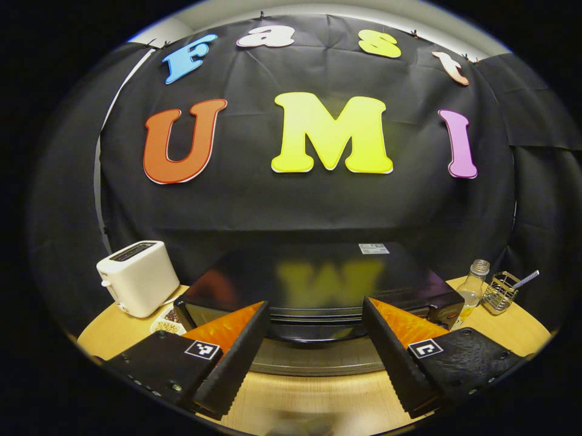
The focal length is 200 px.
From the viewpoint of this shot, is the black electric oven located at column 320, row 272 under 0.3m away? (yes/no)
Yes
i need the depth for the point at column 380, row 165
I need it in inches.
Roughly 18.8in
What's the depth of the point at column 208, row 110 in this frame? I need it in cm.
Roughly 46.4cm
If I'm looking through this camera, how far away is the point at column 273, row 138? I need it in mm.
Roughly 481mm
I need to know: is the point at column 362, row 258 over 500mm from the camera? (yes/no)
No
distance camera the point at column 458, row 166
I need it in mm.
Roughly 434mm
